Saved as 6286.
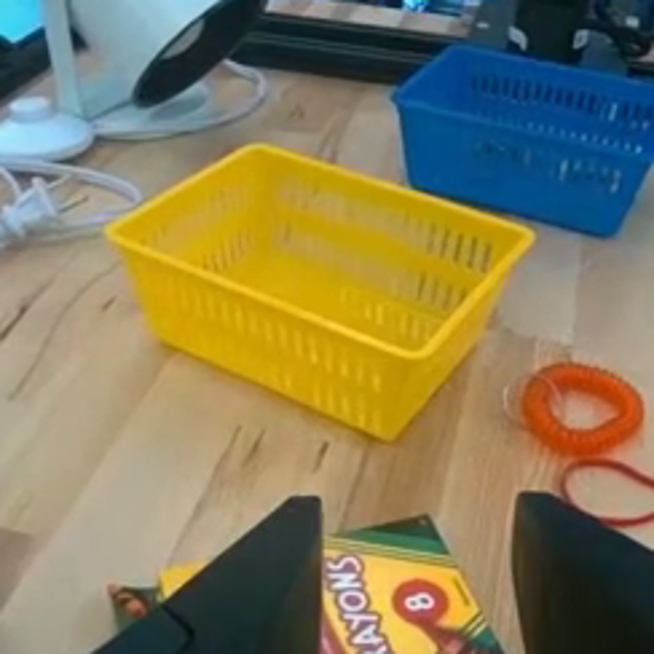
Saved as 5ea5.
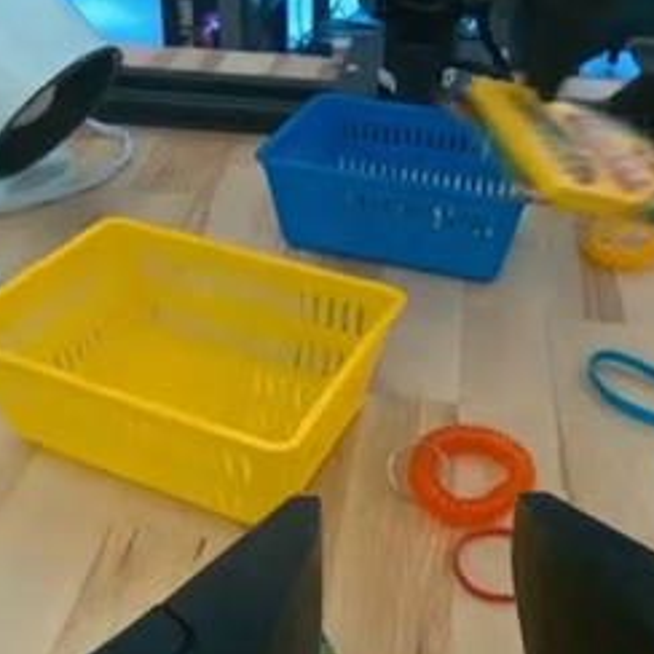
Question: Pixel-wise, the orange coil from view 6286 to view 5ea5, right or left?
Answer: left

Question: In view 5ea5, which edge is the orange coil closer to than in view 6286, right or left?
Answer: left

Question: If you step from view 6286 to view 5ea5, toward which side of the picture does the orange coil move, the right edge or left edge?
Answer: left edge

